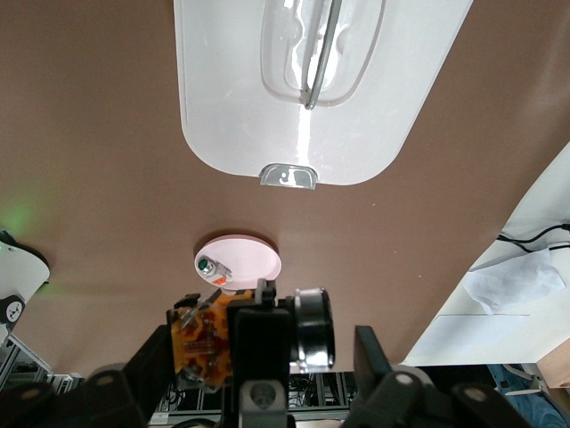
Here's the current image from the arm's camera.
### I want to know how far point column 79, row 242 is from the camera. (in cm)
Around 68 cm

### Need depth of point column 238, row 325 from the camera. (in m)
Around 0.13 m

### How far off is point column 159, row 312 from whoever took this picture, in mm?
Around 898 mm

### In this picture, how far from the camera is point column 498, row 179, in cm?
Around 62 cm

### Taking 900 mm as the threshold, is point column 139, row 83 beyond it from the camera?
Nope

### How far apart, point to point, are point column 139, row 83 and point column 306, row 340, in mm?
Around 445 mm

